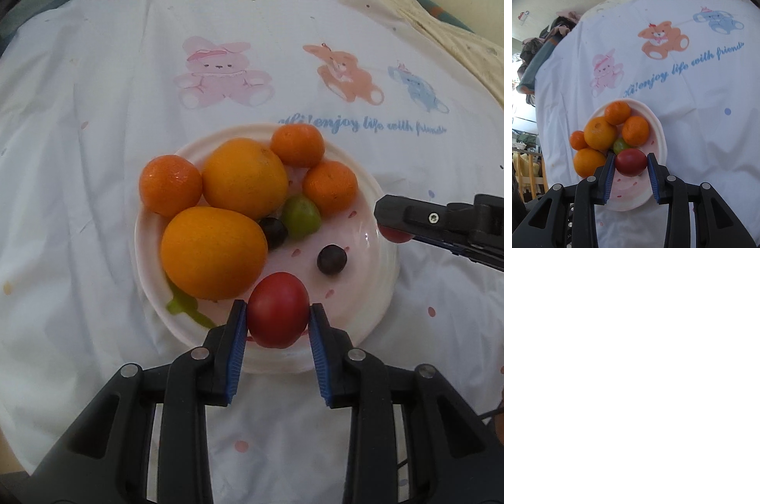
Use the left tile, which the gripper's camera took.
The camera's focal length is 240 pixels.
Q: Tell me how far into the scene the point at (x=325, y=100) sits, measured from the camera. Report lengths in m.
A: The depth of the point at (x=325, y=100) is 0.22 meters.
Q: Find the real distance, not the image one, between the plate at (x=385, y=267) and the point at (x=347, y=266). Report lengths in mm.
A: Taking depth into account, the plate at (x=385, y=267) and the point at (x=347, y=266) are 32 millimeters apart.
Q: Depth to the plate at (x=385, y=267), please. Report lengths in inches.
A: The distance between the lens and the plate at (x=385, y=267) is 6 inches.
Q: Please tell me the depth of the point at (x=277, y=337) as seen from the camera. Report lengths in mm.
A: The point at (x=277, y=337) sits 110 millimeters from the camera.
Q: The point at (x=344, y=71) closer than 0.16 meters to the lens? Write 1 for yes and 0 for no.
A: 0
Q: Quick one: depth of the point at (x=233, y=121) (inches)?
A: Relative to the camera, the point at (x=233, y=121) sits at a depth of 8 inches.
